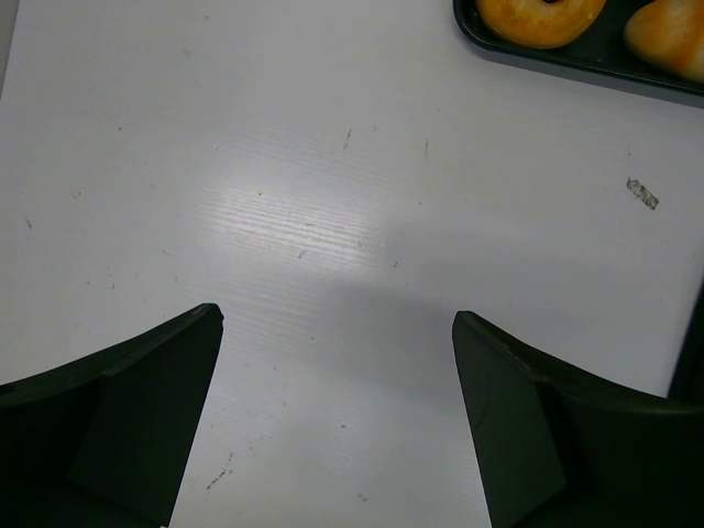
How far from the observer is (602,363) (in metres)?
0.345

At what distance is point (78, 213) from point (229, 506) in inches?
11.21

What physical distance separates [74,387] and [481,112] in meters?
0.341

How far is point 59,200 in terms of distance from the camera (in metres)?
0.370

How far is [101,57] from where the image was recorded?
0.362 metres

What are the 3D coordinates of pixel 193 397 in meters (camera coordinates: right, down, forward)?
(-0.046, 0.038, 0.125)

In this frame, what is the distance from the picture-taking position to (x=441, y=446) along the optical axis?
0.357 metres

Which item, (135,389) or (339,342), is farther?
(339,342)

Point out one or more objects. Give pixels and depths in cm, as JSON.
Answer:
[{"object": "tray", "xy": [571, 62], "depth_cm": 31.7}]

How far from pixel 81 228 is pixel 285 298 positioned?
0.188 metres

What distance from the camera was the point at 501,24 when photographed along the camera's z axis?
31.4 centimetres

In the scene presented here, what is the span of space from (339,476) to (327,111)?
11.99 inches

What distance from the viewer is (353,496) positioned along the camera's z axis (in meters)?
0.364

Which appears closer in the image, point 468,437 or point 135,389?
point 135,389

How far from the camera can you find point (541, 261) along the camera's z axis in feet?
1.133

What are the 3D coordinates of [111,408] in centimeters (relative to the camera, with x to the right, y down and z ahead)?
(-4.6, 2.7, 8.2)

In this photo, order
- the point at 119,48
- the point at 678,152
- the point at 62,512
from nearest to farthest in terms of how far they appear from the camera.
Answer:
the point at 62,512 → the point at 678,152 → the point at 119,48

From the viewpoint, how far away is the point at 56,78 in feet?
1.200
